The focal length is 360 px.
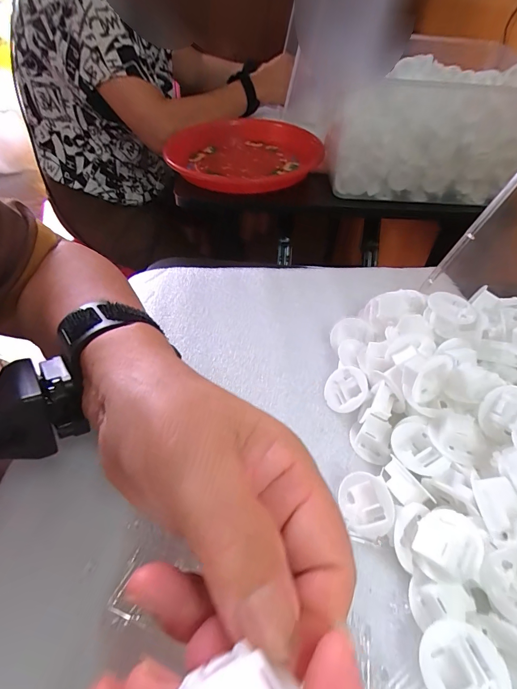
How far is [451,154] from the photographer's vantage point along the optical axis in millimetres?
456

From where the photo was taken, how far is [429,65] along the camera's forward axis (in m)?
0.512

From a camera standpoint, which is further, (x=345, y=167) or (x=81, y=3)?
(x=81, y=3)

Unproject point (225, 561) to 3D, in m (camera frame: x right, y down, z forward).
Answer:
(-0.009, 0.058, 0.095)

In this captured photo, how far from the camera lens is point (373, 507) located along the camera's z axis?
197 mm

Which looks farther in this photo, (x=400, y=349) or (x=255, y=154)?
(x=255, y=154)

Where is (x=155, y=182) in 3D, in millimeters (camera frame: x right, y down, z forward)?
(-230, -363, 803)

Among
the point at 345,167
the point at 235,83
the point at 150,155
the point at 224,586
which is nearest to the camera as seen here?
the point at 224,586

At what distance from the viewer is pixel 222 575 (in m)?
0.095

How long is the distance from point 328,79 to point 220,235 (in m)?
0.397

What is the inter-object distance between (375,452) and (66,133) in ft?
2.691

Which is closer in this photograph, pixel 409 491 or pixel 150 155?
pixel 409 491

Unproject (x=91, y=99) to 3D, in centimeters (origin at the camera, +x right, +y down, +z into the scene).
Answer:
(-29.8, -43.6, 63.8)

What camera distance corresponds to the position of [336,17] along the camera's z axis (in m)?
0.578

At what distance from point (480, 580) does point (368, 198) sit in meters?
0.465

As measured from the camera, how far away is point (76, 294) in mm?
233

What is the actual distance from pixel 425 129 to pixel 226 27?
29.48 inches

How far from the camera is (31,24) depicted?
23.42 inches

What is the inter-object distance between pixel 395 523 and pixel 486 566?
41 millimetres

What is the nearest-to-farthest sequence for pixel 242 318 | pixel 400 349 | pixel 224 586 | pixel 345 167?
pixel 224 586
pixel 400 349
pixel 242 318
pixel 345 167

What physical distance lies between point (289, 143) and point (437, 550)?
24.01 inches

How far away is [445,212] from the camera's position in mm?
493

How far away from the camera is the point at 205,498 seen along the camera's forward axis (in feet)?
0.340
